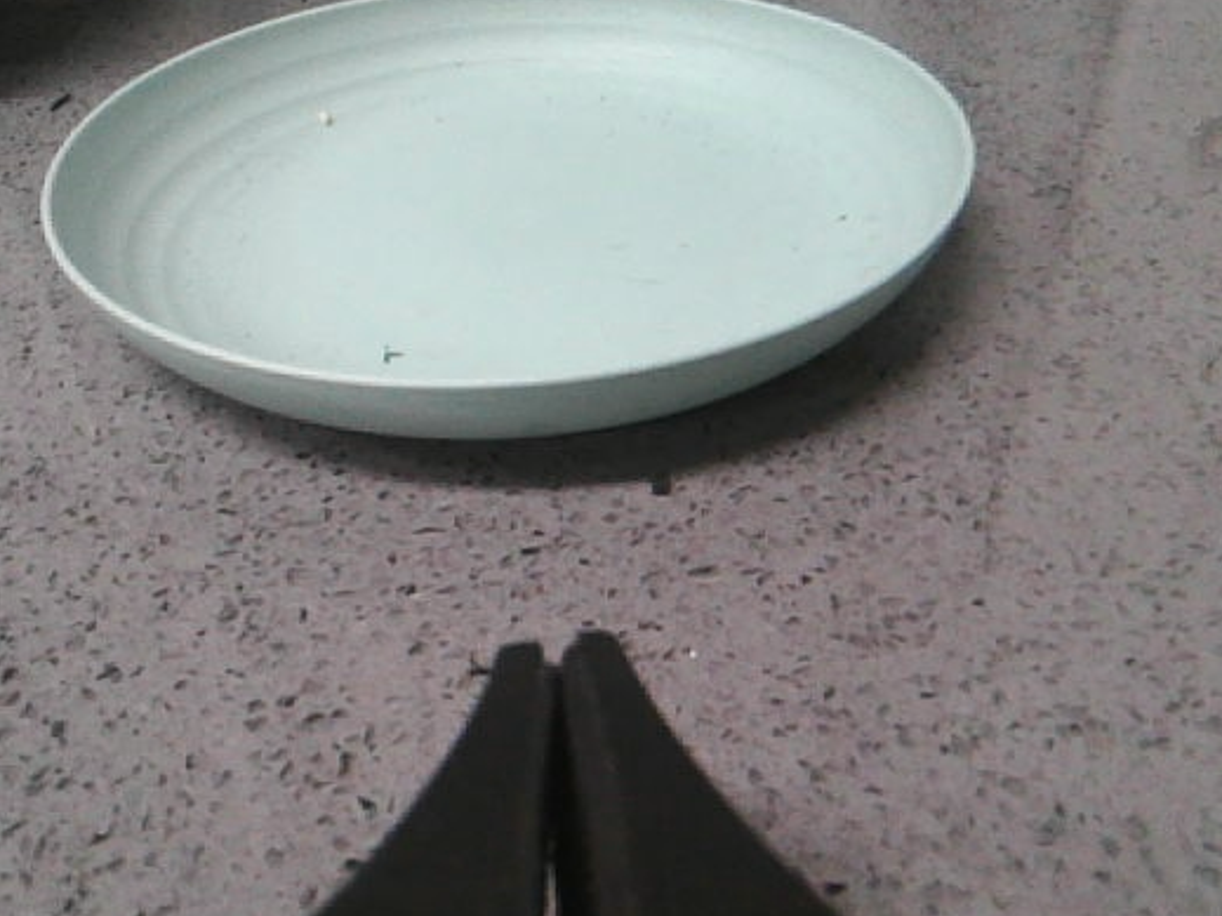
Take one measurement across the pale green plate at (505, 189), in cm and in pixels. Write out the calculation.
True size ≈ 18.1 cm
Opposite edges: (41, 210), (961, 210)
Size in the image = 961 - 41 = 920 px
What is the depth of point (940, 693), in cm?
16.6
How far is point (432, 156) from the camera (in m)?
0.304
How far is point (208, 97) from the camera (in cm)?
30.3
